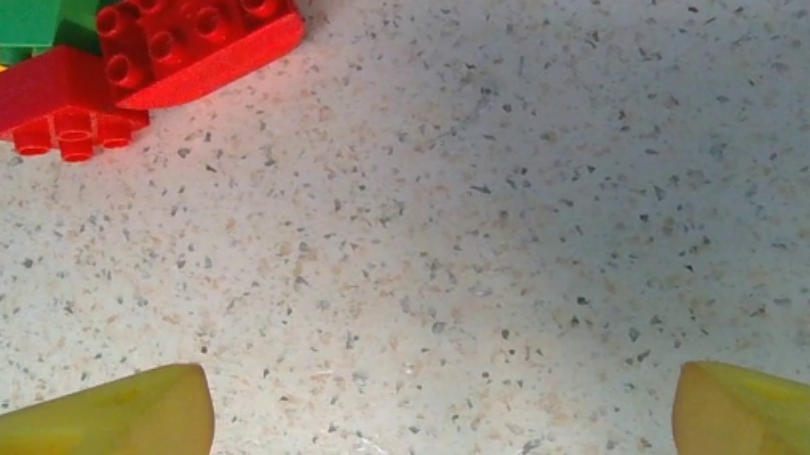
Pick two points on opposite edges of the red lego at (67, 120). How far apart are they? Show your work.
Real span ≈ 3.6 cm
Endpoints: (40, 55), (84, 160)
Apparent span = √((84 − 40)² + (160 − 55)²) = 114 px
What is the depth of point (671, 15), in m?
0.158
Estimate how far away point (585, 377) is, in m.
0.153
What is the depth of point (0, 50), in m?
0.189
